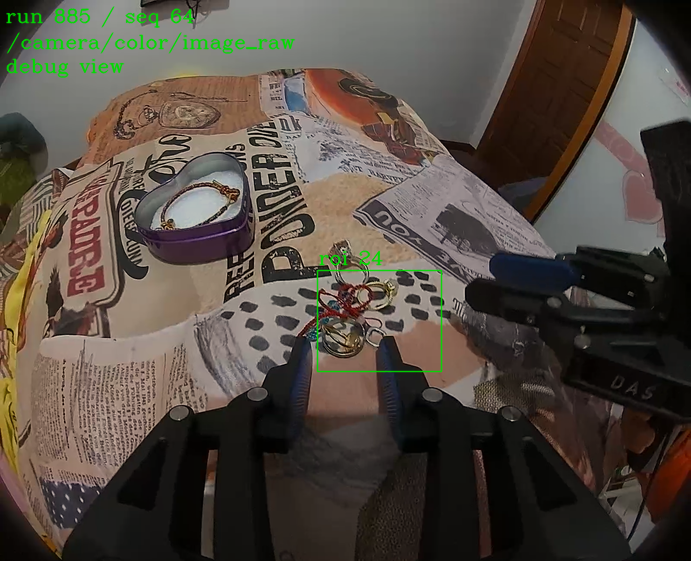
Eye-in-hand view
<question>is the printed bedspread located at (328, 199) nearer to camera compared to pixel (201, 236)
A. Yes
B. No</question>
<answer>B. No</answer>
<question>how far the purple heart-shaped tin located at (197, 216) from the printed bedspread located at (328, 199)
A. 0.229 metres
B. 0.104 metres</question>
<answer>B. 0.104 metres</answer>
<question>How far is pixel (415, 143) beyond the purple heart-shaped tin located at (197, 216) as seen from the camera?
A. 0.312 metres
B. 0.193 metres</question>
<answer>A. 0.312 metres</answer>
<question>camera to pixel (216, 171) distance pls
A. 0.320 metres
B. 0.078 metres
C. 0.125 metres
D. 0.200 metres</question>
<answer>D. 0.200 metres</answer>
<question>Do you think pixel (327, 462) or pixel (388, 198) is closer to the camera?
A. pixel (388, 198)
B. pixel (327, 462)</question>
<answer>B. pixel (327, 462)</answer>
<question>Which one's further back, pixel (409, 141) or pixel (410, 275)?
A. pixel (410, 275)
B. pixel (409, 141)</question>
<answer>B. pixel (409, 141)</answer>
